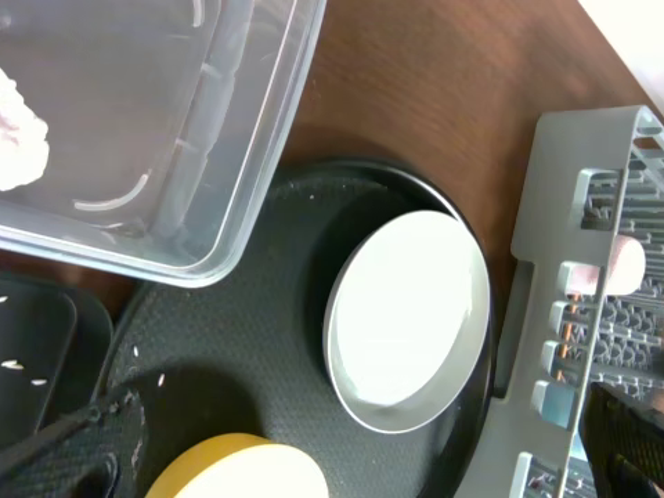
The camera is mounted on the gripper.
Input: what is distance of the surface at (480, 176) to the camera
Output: The camera is 43.9cm from the surface at (480, 176).
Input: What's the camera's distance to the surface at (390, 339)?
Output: The depth is 38.0cm.
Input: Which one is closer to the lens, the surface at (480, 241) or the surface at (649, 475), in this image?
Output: The surface at (649, 475) sits closer.
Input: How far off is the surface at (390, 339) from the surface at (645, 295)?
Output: Just about 43.8cm.
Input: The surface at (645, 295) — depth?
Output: 58.8cm.
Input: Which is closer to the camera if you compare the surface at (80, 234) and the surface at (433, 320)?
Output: The surface at (80, 234), I think.
